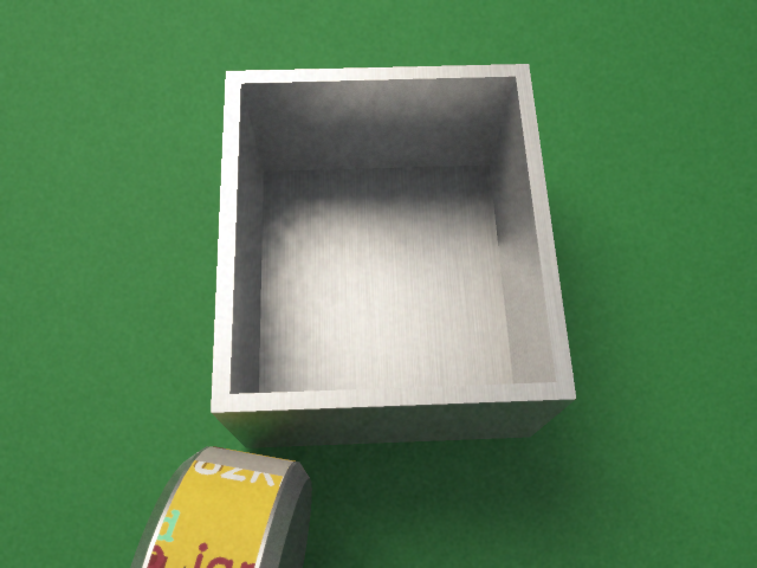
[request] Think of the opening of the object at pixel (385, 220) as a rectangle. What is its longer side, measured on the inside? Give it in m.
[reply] 0.107
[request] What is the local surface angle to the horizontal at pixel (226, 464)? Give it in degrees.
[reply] 59
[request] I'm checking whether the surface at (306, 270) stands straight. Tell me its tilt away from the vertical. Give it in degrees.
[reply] 90
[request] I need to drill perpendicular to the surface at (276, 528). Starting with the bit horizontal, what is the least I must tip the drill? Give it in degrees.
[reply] 38
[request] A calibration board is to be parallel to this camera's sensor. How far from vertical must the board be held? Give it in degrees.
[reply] 68
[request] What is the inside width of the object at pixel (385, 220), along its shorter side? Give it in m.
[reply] 0.094
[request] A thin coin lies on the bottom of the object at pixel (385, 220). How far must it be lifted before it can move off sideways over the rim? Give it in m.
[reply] 0.059
